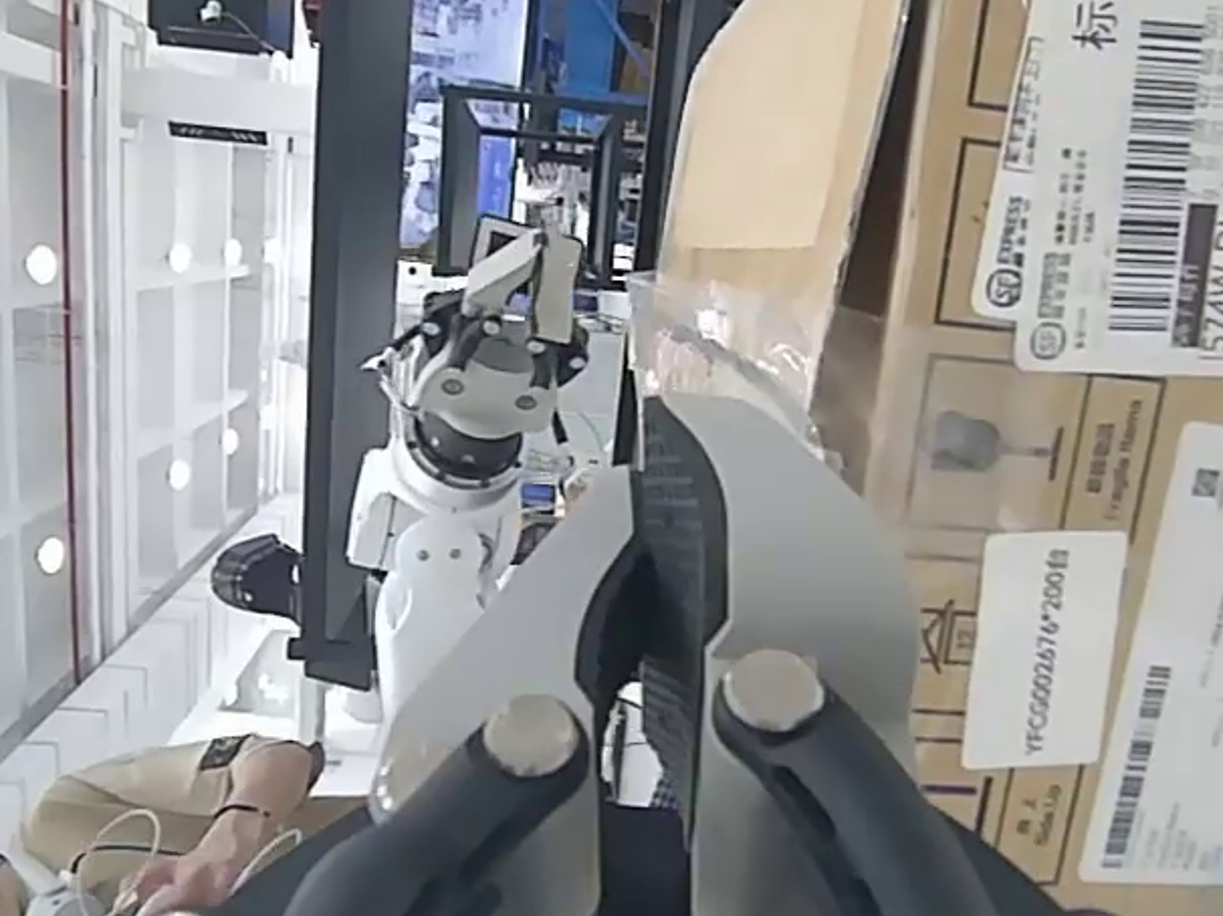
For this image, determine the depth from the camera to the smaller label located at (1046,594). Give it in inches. ~7.4 in.
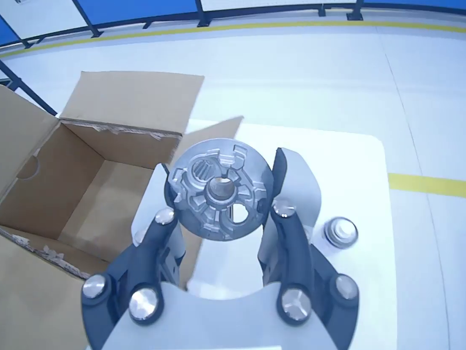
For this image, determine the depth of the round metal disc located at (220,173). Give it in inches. ~4.1 in.
